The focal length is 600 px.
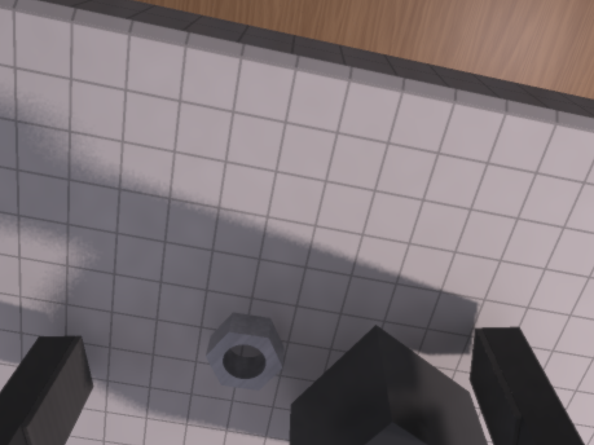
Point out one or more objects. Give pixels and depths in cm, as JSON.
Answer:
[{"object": "nut", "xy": [240, 365], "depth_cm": 14.8}]

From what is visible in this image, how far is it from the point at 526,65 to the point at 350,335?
791 mm

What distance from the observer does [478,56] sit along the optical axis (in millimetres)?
834

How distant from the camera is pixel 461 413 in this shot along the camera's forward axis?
0.141 metres

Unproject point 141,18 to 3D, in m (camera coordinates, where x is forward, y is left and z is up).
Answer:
(0.123, 0.031, 0.041)

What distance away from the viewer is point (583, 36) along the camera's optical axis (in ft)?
2.691

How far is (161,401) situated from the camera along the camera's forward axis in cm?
15.8

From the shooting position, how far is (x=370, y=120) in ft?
0.410

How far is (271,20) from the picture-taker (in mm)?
819

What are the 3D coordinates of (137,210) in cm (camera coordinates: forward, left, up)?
(13.4, 3.5, 0.3)

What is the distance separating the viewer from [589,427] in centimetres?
15.9

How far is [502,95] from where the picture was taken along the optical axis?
12.9cm

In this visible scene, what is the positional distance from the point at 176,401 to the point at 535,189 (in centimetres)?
10.4

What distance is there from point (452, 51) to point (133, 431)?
0.773 metres

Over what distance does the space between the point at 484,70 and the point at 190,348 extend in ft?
2.578
